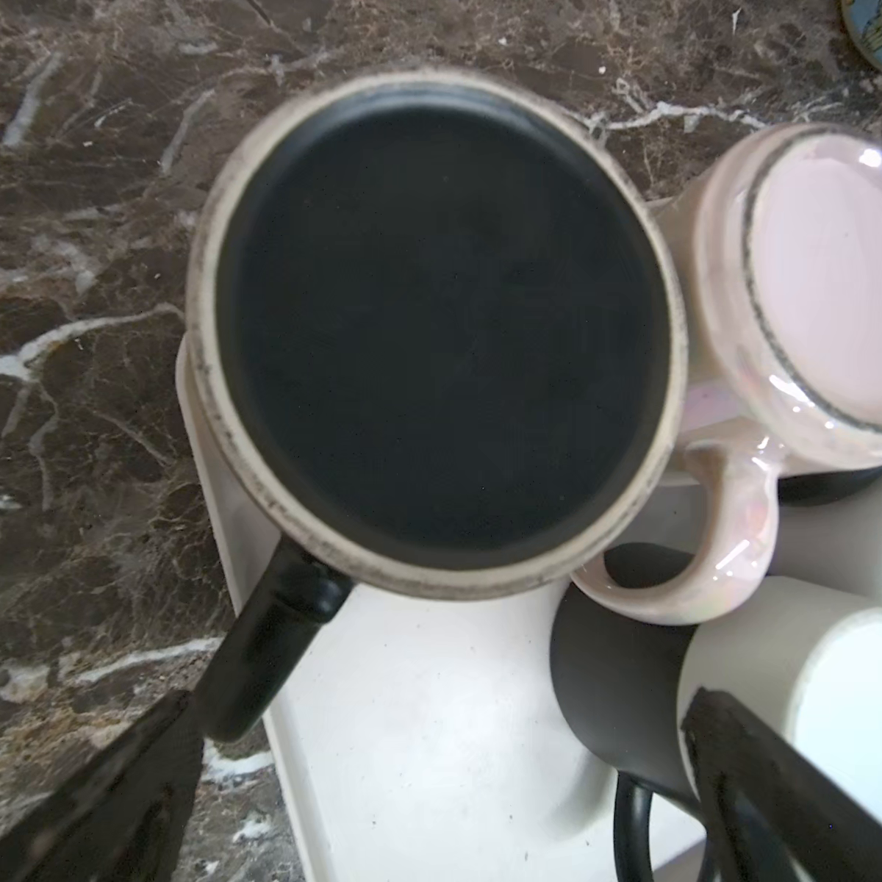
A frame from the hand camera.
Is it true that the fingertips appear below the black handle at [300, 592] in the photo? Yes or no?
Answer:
yes
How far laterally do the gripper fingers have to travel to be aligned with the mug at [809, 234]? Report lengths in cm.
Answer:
right by 8.8 cm
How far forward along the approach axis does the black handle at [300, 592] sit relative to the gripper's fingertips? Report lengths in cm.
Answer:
1.5 cm
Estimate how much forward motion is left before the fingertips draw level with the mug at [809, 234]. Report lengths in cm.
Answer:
6.3 cm
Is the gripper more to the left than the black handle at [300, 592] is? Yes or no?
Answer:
no
